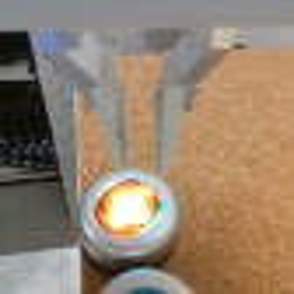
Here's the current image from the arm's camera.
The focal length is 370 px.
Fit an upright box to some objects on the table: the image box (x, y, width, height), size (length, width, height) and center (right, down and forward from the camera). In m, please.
- white round container: [80, 168, 98, 102], [0.063, 0.063, 0.041], [-0.012, 0.053, 0.255] m

